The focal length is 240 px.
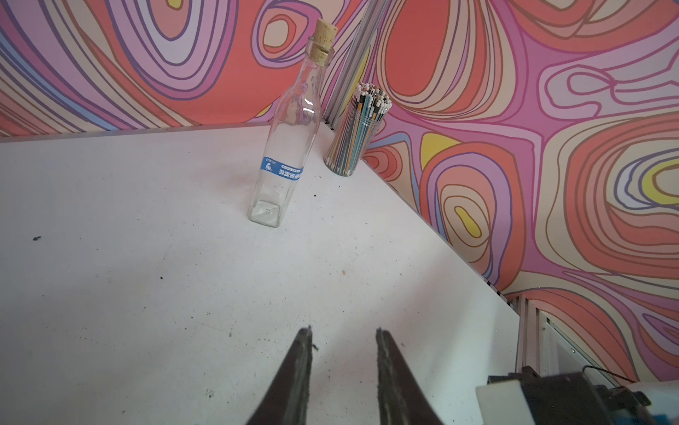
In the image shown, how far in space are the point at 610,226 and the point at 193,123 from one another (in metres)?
0.864

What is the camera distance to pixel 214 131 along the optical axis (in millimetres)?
489

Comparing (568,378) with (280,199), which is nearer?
(568,378)

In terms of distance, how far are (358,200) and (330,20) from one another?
41.5 cm

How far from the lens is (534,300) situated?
58.9 centimetres

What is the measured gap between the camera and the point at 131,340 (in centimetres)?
23.3

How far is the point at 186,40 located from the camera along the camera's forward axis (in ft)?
1.312

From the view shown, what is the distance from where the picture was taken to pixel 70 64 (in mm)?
324

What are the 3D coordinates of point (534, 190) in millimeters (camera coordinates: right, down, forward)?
(429, -37, 528)

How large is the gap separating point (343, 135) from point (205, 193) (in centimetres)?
30.4

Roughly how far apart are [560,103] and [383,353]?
2.029 ft

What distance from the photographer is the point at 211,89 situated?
479mm

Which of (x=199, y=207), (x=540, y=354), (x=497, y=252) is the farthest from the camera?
(x=497, y=252)

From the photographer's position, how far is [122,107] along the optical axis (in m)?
0.394

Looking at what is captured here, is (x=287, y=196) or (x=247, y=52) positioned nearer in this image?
(x=287, y=196)

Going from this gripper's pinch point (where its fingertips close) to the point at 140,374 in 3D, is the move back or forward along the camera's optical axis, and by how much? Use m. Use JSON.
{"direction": "forward", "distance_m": 0.125}

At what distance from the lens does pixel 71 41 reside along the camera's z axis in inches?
12.30

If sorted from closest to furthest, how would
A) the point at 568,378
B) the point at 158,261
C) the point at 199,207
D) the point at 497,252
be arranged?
the point at 568,378
the point at 158,261
the point at 199,207
the point at 497,252

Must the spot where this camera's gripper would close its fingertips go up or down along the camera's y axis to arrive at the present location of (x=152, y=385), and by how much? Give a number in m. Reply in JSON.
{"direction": "down", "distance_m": 0.102}

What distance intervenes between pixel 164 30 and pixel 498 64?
63.0 cm

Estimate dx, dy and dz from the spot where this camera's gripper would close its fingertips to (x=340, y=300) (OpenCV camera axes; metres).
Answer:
(-0.002, 0.081, 0.267)

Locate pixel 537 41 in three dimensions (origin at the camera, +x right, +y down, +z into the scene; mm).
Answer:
(383, -306, 464)

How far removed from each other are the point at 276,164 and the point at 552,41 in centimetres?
56.2

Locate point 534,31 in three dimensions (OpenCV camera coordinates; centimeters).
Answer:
(37.7, -32.3, 46.2)

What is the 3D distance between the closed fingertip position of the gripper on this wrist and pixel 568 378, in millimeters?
103

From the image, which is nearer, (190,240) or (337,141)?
(190,240)

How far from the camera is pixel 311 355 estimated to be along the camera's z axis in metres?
0.081
